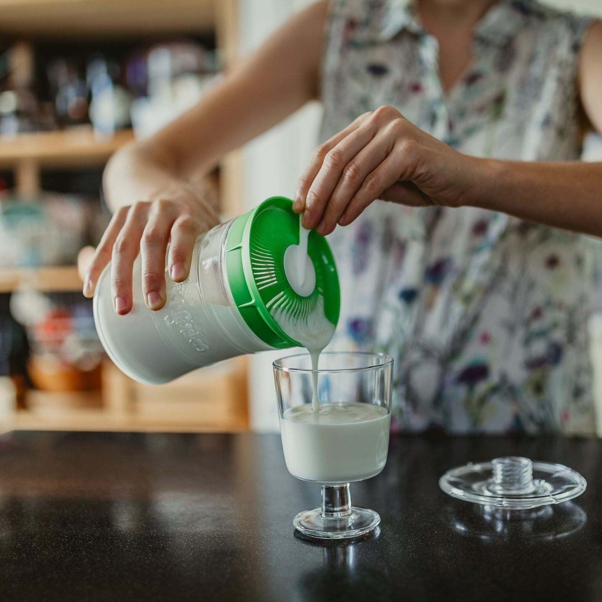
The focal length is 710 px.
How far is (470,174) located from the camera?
2.53 feet

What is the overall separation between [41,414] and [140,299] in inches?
68.6

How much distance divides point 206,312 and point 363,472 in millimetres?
219

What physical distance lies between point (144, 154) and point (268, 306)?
21.2 inches

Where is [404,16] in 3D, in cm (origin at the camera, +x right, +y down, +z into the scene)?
(17, -45, 114)

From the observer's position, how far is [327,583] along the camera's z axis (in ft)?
1.83

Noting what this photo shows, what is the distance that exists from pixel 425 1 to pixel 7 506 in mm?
998

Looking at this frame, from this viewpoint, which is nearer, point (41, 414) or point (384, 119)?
point (384, 119)

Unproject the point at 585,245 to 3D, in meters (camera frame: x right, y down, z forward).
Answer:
(0.49, -0.10, 1.22)

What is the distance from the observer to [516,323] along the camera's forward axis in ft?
3.76

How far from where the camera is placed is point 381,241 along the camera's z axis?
1162mm

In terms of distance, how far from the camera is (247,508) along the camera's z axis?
0.74 m

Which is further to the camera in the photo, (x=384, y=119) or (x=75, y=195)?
(x=75, y=195)

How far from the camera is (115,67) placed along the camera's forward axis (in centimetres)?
233

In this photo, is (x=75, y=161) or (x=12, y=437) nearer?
(x=12, y=437)

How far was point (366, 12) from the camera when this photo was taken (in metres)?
1.19

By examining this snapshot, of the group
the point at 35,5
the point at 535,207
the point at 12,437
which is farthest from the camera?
the point at 35,5

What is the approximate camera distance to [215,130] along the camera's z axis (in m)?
1.18

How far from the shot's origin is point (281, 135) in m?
2.15

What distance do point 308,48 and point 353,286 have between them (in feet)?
1.33

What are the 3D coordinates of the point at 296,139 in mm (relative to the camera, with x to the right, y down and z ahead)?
(-13, -493, 2176)

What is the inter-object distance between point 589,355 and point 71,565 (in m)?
0.92

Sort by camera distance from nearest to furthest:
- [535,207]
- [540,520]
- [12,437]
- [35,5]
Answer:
[540,520], [535,207], [12,437], [35,5]
